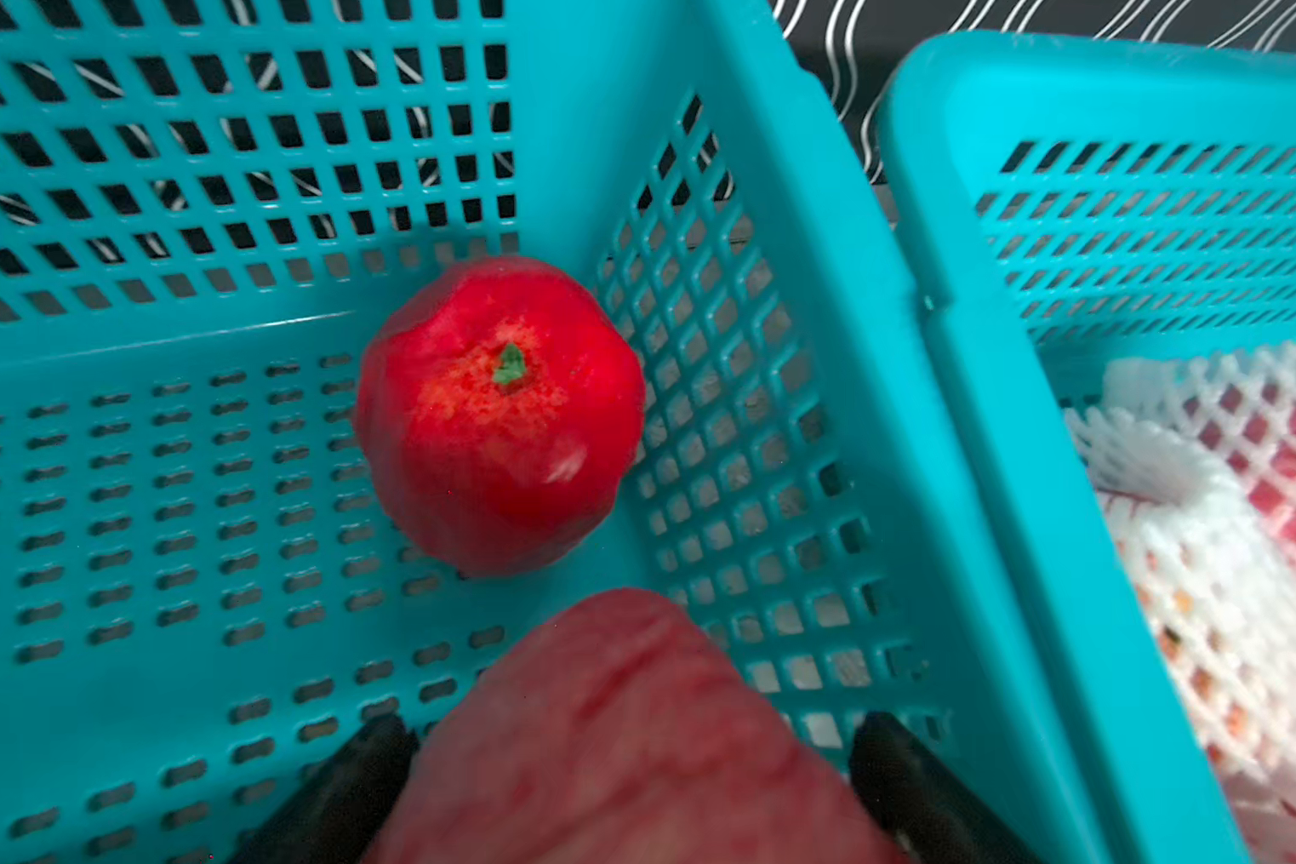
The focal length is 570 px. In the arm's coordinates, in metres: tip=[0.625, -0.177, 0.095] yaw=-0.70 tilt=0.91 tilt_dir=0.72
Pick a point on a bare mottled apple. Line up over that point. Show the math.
Bare mottled apple: pixel (630, 818)
Where the gripper would land: (638, 749)
Error right in the image ≈ -0.006 m
Error up in the image ≈ -0.005 m
Image right, in the arm's axes = (cos(yaw), sin(yaw)) = (cos(-0.70), sin(-0.70)) = (0.765, -0.644)
Image up, in the arm's axes = (-sin(yaw), cos(yaw)) = (0.644, 0.765)
Move = error right · image right + error up · image up = -0.006 · (0.765, -0.644) + (-0.005) · (0.644, 0.765) = (-0.008, 0.000) m
New position = tip + move = (0.625, -0.177) + (-0.008, 0.000) = (0.617, -0.177) m
Distance to move = √((-0.008)² + 0.000²) = 0.008 m
Lined up before moving (within 0.02 m)? 0.008 < 0.02, so yes
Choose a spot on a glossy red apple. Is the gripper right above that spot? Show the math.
Glossy red apple: pixel (498, 414)
Where the gripper would land: (638, 749)
Error right in the image ≈ -0.028 m
Error up in the image ≈ 0.056 m
Image right, in the arm's axes = (cos(yaw), sin(yaw)) = (cos(-0.70), sin(-0.70)) = (0.765, -0.644)
Image up, in the arm's axes = (-sin(yaw), cos(yaw)) = (0.644, 0.765)
Move = error right · image right + error up · image up = -0.028 · (0.765, -0.644) + 0.056 · (0.644, 0.765) = (0.015, 0.061) m
New position = tip + move = (0.625, -0.177) + (0.015, 0.061) = (0.640, -0.116) m
Distance to move = √(0.015² + 0.061²) = 0.063 m
Lined up (within 0.02 m)? 0.063 ≥ 0.02, so no
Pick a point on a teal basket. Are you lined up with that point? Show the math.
Teal basket: pixel (98, 473)
Where the gripper would land: (638, 749)
Error right in the image ≈ -0.137 m
Error up in the image ≈ 0.061 m
Image right, in the arm's axes = (cos(yaw), sin(yaw)) = (cos(-0.70), sin(-0.70)) = (0.765, -0.644)
Image up, in the arm's axes = (-sin(yaw), cos(yaw)) = (0.644, 0.765)
Move = error right · image right + error up · image up = -0.137 · (0.765, -0.644) + 0.061 · (0.644, 0.765) = (-0.066, 0.135) m
New position = tip + move = (0.625, -0.177) + (-0.066, 0.135) = (0.559, -0.042) m
Distance to move = √((-0.066)² + 0.135²) = 0.150 m
Lined up (within 0.02 m)? 0.150 ≥ 0.02, so no
